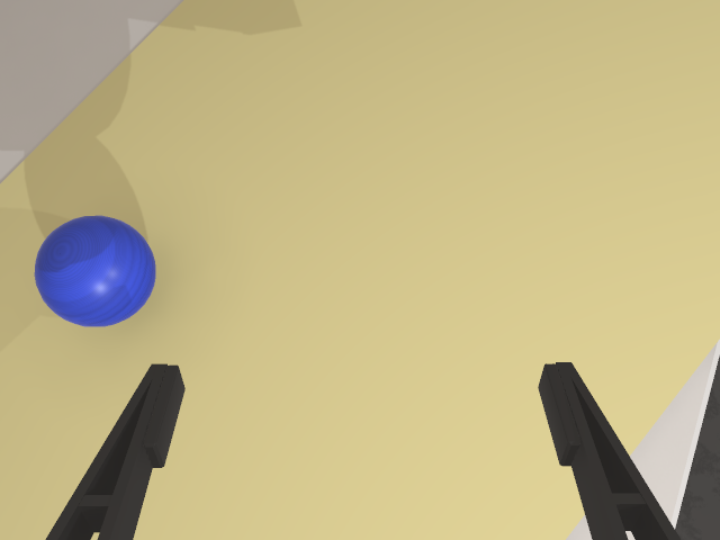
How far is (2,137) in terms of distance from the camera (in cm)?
30.2

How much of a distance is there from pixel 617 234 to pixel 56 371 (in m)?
0.22

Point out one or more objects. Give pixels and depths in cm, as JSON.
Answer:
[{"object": "ball", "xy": [95, 271], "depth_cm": 21.7}]

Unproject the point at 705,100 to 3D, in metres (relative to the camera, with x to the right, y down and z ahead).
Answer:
(0.130, -0.064, 0.231)

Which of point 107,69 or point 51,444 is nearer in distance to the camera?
point 51,444

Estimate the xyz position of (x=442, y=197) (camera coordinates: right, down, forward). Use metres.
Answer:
(0.032, -0.028, 0.240)

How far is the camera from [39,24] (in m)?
0.32

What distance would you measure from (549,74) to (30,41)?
26.2 centimetres

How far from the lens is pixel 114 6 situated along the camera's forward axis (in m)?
0.32

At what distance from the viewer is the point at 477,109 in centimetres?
25.0

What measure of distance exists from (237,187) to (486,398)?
0.13 meters

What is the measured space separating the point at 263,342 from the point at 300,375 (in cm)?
2.0

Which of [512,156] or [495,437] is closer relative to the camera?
[495,437]

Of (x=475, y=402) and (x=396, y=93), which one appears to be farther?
(x=396, y=93)

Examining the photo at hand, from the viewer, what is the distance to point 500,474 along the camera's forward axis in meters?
0.20

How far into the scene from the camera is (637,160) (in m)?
0.23

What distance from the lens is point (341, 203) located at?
249 mm

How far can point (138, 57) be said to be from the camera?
299mm
